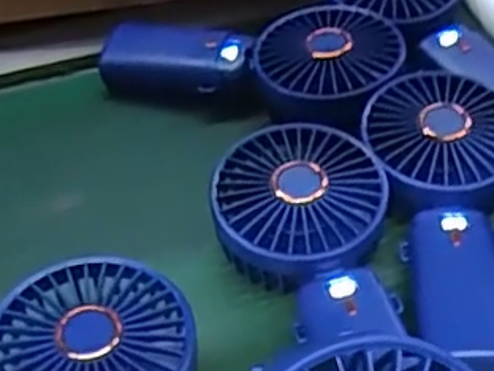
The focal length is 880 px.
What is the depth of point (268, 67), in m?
0.51
